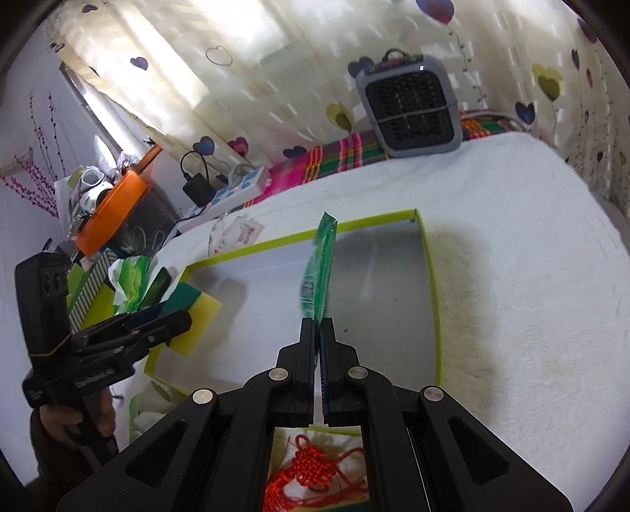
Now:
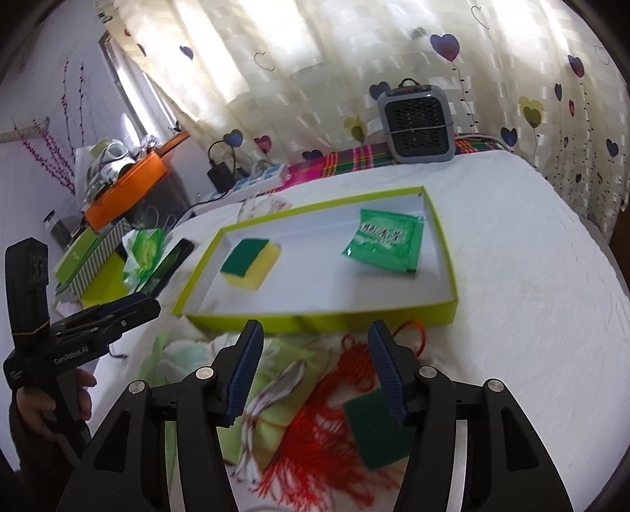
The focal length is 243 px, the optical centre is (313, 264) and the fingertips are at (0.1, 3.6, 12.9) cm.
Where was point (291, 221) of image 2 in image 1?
[256, 257]
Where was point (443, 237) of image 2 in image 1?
[436, 292]
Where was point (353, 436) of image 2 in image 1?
out of view
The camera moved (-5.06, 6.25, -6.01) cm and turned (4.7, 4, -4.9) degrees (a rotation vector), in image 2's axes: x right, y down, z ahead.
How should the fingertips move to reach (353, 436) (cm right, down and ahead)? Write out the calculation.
Same point in image 1: out of view, so can't triangulate
Depth by eye ≈ 10.9 cm
Right of the camera ≈ 2.2 cm
Down from the camera ≈ 9.6 cm
Offset = (right, down, depth) - fingertips = (2.2, 9.6, 10.9) - (0.1, 3.6, 12.9) = (2.1, 6.0, -2.0) cm
Between the fingers? no
